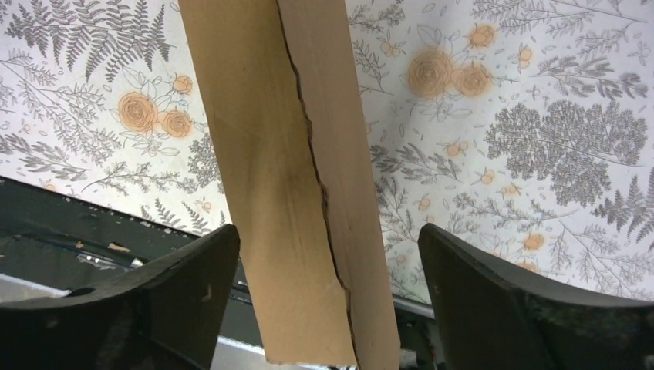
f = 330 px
Compute the depth of the spot at <17, 257> in camera coordinates. Report lengths in cm. Tell me briefly. Estimated at 38.3cm.
How far is the spot at <17, 257> located from the spot at <615, 46>? Report lengths in cm. Tell me briefly. Roughly 66.1cm.
Which one is closer to the lens, the spot at <528, 285> or the spot at <466, 218>, in this image? Tell me briefly. The closer one is the spot at <528, 285>.
In three-dimensional space, how far apart are the spot at <518, 246> and the spot at <99, 341>? Report lengths in cm. Tell me briefly. About 39.0cm apart.
How far is the spot at <8, 232> from me, looking through this camera? Report lengths in cm. Tell me briefly. Approximately 37.5cm.
I want to know how far the spot at <615, 46> is from the camera. Report lengths in cm. Tell me briefly. The depth is 30.0cm.
how far between the spot at <8, 232> and the spot at <528, 285>
Report lengths in cm. Tell me briefly. The distance is about 50.8cm.
